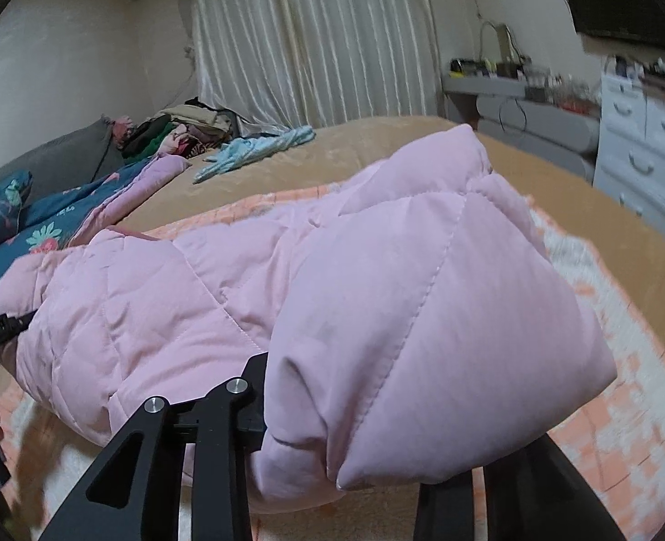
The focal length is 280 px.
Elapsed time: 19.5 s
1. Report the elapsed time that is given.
The elapsed time is 19.5 s.
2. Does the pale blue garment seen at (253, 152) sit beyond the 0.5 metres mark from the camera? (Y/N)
Y.
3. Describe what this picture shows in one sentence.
A black gripper holds a bunched-up pink quilted fabric above a bed, with a pile of clothes, a pale curtain and white drawers in the background.
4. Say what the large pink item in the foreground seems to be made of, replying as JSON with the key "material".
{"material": "quilted fabric"}
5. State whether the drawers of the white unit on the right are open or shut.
The drawers that can be seen are shut.
